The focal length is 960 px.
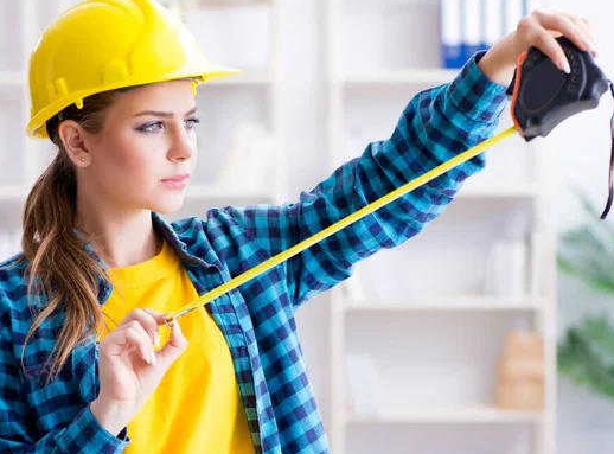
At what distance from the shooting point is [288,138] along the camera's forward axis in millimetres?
3809

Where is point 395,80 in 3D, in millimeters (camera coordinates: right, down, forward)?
(326, -544, 3547)

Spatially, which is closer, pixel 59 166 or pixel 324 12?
pixel 59 166

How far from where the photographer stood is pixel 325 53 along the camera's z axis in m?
3.81

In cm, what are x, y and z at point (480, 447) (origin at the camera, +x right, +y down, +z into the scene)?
(70, 88, 386)

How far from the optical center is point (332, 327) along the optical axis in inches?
141

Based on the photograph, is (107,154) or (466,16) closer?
(107,154)

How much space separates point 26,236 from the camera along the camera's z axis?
4.75 ft

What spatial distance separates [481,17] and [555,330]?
1.28 meters

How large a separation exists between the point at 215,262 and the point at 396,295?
2.33 meters

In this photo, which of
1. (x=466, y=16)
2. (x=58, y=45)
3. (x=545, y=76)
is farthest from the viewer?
(x=466, y=16)

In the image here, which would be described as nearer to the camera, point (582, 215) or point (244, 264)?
point (244, 264)

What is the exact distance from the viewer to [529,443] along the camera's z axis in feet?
12.7

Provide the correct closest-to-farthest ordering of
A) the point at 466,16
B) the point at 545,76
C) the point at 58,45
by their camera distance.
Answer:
the point at 545,76 → the point at 58,45 → the point at 466,16

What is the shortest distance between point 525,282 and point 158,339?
8.73 ft

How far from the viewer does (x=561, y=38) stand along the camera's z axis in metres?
1.11

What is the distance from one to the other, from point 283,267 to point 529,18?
54cm

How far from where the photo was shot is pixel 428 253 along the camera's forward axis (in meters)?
3.83

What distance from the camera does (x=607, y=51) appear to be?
12.6ft

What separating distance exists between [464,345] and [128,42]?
2.75m

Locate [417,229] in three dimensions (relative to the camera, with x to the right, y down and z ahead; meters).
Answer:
(0.16, 0.00, 1.43)

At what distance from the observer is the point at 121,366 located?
115cm

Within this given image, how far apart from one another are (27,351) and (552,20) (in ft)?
2.64
